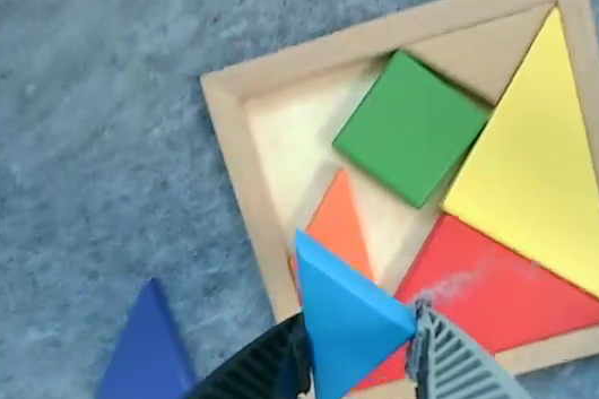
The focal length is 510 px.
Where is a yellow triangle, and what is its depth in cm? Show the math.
Location: (524, 189)
Edge pixels: (451, 188), (592, 157)
Size in the image = √((592 − 451)² + (188 − 157)²) = 144 px
Actual size ≈ 4.4 cm
Depth = focal length × actual size / size in the image = 510 × 4.4 / 144 = 15.6 cm
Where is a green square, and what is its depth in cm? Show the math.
Location: (414, 124)
Edge pixels: (376, 178), (445, 81)
Size in the image = √((445 − 376)² + (178 − 81)²) = 119 px
Actual size ≈ 3.6 cm
Depth = focal length × actual size / size in the image = 510 × 3.6 / 119 = 15.4 cm
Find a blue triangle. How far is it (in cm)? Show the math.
Location: (148, 375)
Edge pixels: (119, 340), (194, 372)
Size in the image = √((194 − 119)² + (372 − 340)²) = 82 px
Actual size ≈ 2.7 cm
Depth = focal length × actual size / size in the image = 510 × 2.7 / 82 = 16.8 cm
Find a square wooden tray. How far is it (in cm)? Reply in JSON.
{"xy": [278, 105], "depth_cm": 16.5}
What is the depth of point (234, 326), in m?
0.18
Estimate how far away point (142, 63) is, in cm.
16.7
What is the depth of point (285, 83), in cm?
16.0
